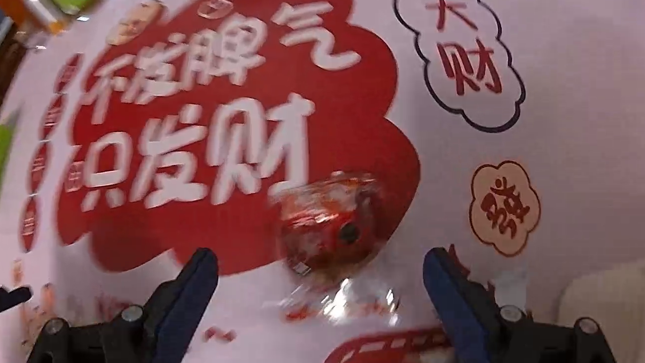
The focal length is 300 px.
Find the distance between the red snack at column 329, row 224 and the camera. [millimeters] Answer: 137 mm
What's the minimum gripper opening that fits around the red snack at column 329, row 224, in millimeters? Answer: 48 mm
